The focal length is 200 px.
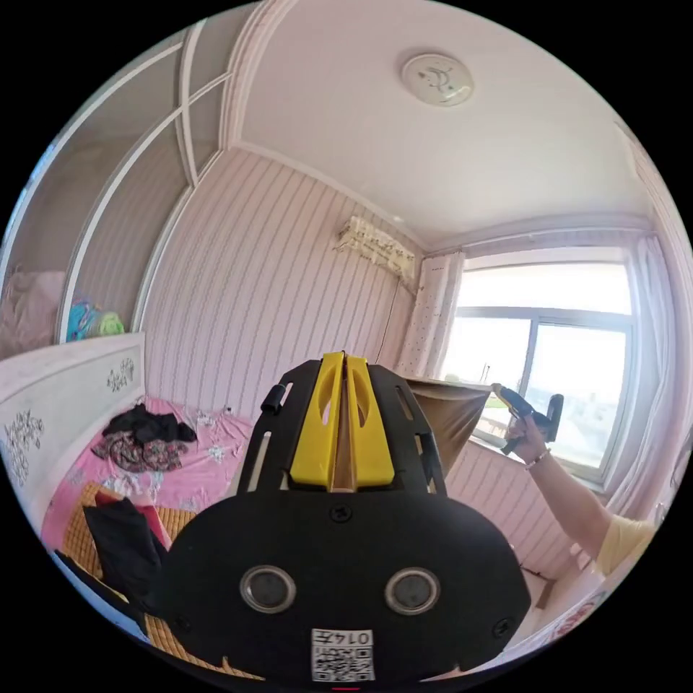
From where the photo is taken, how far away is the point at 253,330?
1.675 meters

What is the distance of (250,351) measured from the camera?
1.667 m

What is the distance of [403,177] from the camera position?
1.561m

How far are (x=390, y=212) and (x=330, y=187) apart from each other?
0.813m

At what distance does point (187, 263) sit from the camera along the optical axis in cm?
134.6

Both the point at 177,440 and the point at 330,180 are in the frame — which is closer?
the point at 177,440

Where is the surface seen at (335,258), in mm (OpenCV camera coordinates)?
(-139, -1003, 1993)

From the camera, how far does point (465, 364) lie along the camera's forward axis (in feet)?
6.576

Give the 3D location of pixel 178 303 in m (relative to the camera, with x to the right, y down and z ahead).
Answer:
(-1.457, -0.430, 1.347)

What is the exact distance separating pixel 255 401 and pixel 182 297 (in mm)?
1126

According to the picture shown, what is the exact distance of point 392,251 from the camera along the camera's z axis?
220.4 cm

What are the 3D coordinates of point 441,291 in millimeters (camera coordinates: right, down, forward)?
(1145, -762, 2290)

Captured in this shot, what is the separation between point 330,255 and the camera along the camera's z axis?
1.967 meters

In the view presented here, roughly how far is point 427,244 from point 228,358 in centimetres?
287.9

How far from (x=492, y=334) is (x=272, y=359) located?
225.3cm

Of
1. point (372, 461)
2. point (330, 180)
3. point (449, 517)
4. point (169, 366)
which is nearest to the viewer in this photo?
point (449, 517)

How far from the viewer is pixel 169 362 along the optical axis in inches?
52.53

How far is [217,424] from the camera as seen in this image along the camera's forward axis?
1.319 metres

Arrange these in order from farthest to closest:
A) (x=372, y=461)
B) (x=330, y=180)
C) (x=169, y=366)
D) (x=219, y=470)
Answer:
(x=330, y=180)
(x=169, y=366)
(x=219, y=470)
(x=372, y=461)

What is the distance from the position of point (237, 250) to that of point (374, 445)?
2.036 metres

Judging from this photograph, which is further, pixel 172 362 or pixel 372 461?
pixel 172 362

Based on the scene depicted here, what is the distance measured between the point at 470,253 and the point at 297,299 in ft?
7.179
